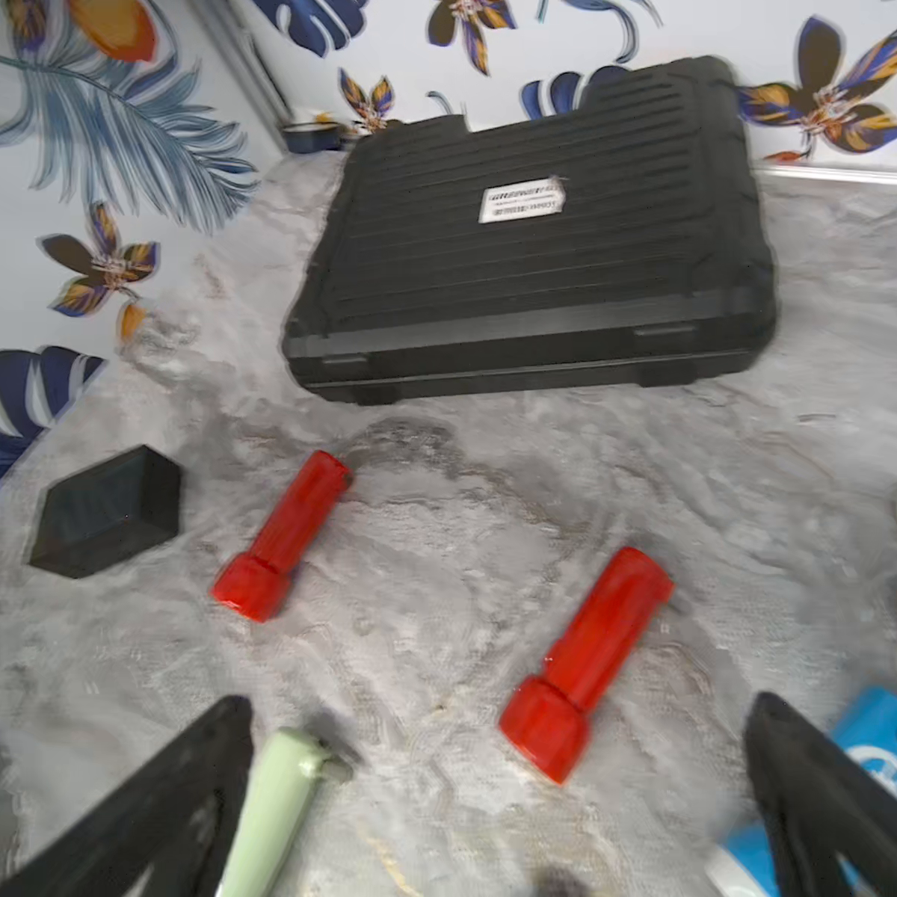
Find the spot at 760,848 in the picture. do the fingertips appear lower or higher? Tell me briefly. The fingertips are higher in the picture.
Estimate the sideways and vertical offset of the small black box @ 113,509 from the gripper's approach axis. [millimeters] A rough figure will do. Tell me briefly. Move 321 millimetres to the left and 143 millimetres down.
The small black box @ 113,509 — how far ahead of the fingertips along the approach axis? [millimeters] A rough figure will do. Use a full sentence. Counting only the direction the gripper points, the small black box @ 113,509 is ahead of the jaw tips by 278 millimetres.
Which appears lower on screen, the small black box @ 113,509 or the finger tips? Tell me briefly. In the image, the finger tips appear lower than the small black box @ 113,509.
